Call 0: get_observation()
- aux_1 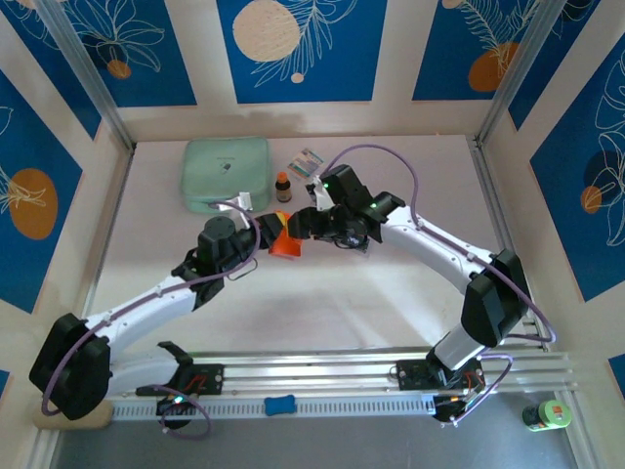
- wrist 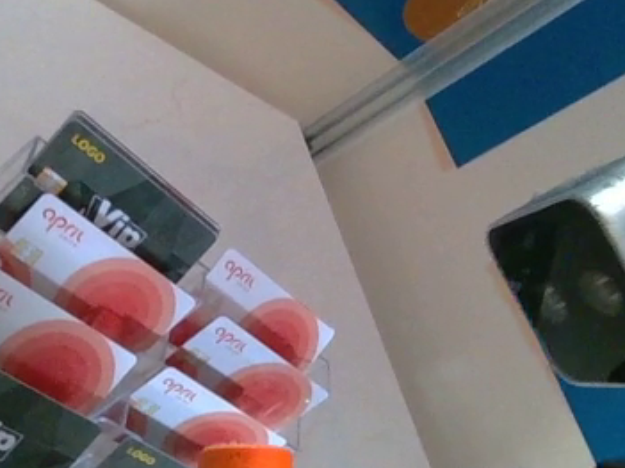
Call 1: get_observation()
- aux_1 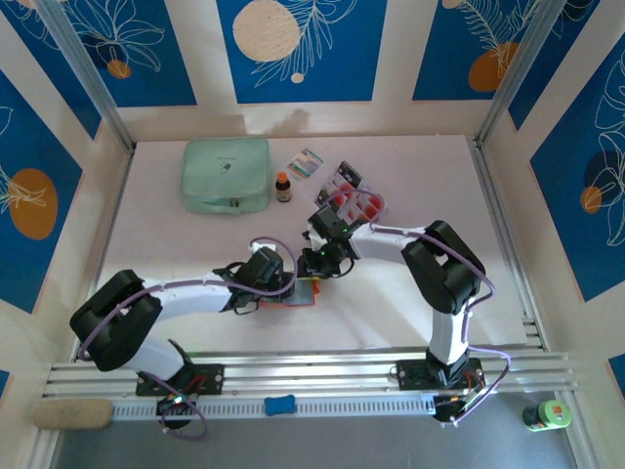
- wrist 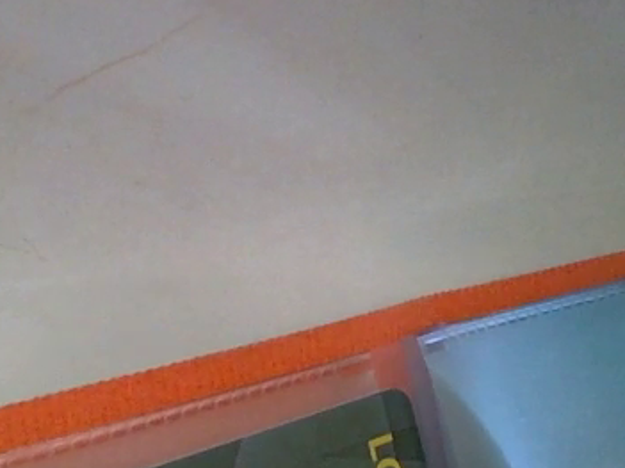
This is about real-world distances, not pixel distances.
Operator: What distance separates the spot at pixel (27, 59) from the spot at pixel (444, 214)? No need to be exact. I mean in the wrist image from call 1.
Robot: 3 inches
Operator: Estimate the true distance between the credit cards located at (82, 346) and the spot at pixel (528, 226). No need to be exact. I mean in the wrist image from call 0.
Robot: 8 inches
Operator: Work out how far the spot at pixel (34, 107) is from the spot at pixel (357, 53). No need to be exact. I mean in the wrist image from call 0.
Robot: 17 inches
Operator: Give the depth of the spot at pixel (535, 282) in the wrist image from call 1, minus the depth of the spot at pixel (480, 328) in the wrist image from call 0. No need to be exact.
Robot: -26 inches
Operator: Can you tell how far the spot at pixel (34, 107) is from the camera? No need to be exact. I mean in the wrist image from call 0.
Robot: 17 inches
